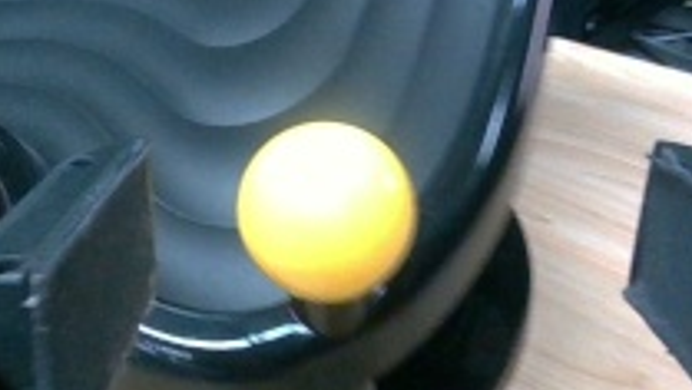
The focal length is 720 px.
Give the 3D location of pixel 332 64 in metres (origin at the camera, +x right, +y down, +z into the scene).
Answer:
(-0.004, -0.034, 0.184)

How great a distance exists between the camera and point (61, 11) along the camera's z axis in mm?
239

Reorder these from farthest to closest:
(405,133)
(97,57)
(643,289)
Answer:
(97,57), (405,133), (643,289)

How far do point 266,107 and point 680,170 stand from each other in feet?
0.371

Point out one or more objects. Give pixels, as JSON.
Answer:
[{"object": "yellow ball", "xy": [326, 209]}]

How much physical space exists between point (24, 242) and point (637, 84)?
0.435m

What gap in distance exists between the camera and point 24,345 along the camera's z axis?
2.64 inches

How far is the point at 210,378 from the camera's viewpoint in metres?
0.138

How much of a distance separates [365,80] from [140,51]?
0.258 feet

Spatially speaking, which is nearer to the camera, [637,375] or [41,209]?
[41,209]

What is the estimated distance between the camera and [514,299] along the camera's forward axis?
0.285 meters

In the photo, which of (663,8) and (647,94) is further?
(663,8)

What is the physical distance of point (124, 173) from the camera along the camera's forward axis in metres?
0.089

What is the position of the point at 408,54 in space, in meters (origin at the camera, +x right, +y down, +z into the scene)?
(0.015, -0.034, 0.174)

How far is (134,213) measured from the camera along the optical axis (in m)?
0.091

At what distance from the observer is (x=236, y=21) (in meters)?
0.205

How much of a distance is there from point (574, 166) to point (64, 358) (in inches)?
13.25

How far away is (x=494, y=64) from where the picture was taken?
156mm
